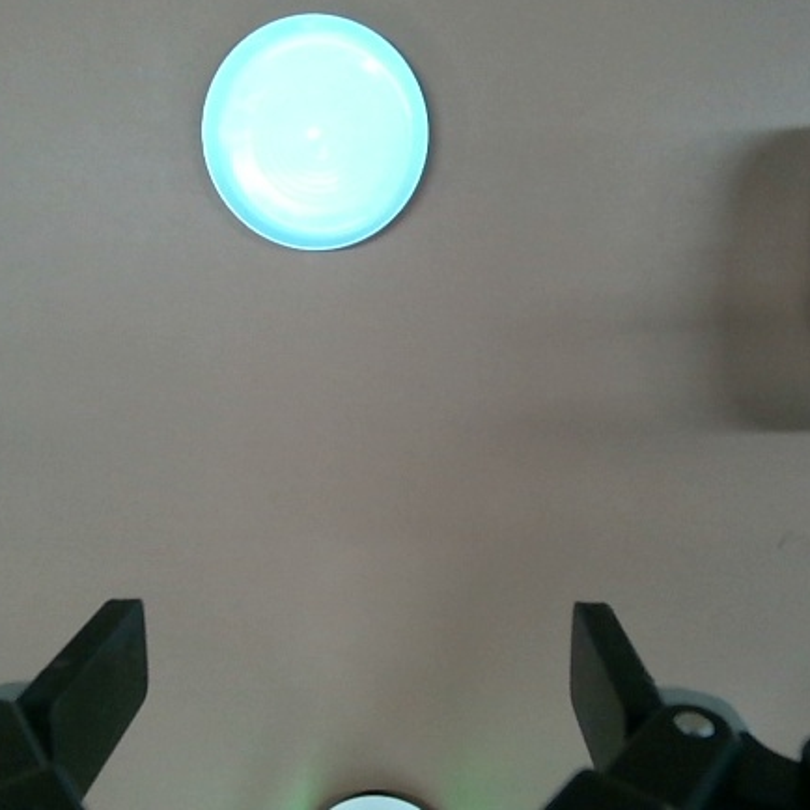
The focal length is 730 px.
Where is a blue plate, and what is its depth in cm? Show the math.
Position in the image: (316, 133)
Edge pixels: (233, 49), (397, 213)
Apparent size = sqrt((397 - 233)^2 + (213 - 49)^2) = 232 px
True size: about 18.5 cm
Distance from the camera = focal length * true size / apparent size = 730 * 18.5 / 232 = 58.2 cm
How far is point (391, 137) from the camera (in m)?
0.595
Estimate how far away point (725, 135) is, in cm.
59.2
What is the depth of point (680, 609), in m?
0.671
